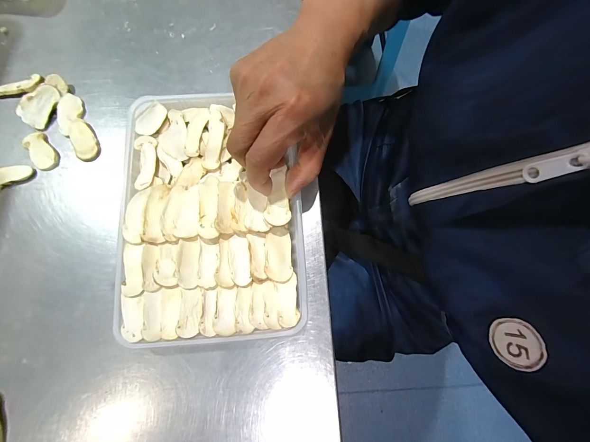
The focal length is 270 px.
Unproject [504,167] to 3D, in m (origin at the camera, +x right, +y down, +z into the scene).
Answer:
(0.125, -0.032, 0.164)

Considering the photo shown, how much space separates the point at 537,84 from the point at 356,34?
0.130 meters

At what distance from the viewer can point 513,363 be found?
0.172m

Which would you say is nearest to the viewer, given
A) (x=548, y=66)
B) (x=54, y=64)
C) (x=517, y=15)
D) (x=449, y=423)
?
(x=548, y=66)

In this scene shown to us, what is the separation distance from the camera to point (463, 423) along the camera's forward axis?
85.6 centimetres

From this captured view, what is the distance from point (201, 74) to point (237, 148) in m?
0.170

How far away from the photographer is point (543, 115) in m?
0.142

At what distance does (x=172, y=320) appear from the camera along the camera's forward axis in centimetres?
22.5

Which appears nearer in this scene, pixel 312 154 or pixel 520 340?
pixel 520 340

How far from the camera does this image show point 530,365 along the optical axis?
0.165m

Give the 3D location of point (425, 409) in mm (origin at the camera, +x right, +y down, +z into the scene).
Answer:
(422, 612, 889)

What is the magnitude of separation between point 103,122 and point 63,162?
0.187ft

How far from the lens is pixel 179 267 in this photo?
229 mm

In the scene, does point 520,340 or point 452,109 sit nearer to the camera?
point 520,340

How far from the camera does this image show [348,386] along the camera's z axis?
35.71 inches

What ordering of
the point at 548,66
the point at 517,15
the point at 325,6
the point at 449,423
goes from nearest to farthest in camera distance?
1. the point at 548,66
2. the point at 517,15
3. the point at 325,6
4. the point at 449,423

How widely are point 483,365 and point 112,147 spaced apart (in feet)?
1.229

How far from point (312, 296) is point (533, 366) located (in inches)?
6.14

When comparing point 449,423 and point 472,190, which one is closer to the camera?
point 472,190

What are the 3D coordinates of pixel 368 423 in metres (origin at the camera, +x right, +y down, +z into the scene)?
(0.237, 0.651, 0.884)

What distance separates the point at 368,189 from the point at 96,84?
33.9cm

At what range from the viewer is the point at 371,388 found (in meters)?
0.903

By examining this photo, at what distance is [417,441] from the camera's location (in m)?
0.863
